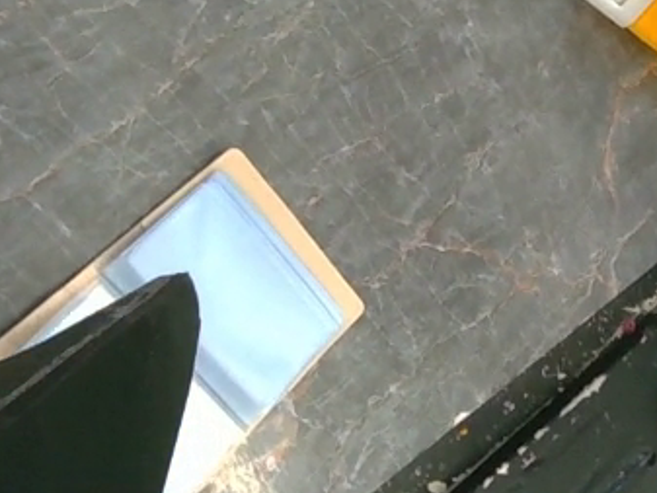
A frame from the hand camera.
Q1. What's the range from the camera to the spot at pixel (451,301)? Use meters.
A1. about 0.460 m

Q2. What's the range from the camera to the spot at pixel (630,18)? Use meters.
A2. about 0.504 m

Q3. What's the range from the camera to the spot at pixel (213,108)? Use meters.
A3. about 0.409 m

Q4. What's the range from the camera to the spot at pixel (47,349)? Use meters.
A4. about 0.114 m

